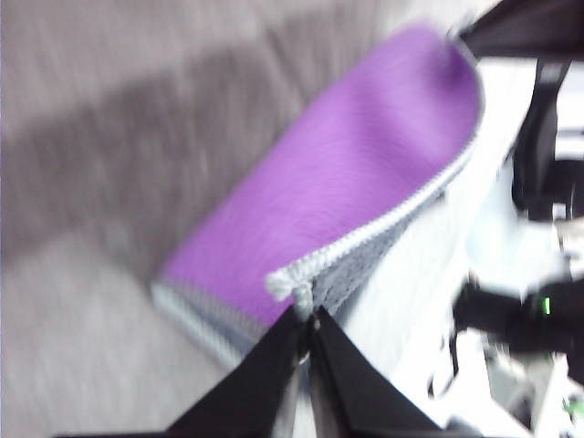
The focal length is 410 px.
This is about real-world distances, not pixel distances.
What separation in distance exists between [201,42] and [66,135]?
6.7 cm

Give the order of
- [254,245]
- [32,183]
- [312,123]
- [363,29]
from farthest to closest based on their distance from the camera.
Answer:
[363,29] → [312,123] → [254,245] → [32,183]

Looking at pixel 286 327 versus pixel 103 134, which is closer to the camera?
pixel 286 327

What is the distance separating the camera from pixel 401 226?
170mm

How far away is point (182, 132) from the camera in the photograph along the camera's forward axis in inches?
6.73

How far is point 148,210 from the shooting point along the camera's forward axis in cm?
16.4

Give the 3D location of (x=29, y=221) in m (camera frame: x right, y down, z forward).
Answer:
(-0.087, 0.001, 0.133)

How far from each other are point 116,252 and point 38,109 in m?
0.055

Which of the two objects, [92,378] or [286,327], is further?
[92,378]

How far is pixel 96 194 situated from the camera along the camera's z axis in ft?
0.485

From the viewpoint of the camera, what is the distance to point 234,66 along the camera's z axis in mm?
186

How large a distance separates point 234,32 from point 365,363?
0.154 metres

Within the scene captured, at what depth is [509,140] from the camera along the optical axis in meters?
0.574

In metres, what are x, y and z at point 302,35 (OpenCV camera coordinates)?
(-0.001, -0.096, 0.217)

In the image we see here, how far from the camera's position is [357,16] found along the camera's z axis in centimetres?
25.1

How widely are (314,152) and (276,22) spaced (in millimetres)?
66

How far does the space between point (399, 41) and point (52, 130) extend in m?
0.221

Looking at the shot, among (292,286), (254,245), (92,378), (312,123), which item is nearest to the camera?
(292,286)

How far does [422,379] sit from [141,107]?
0.398 metres

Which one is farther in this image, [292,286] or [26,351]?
[26,351]

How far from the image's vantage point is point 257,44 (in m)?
0.195

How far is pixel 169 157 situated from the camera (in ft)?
0.551

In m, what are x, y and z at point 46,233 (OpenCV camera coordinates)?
(-0.085, 0.005, 0.137)
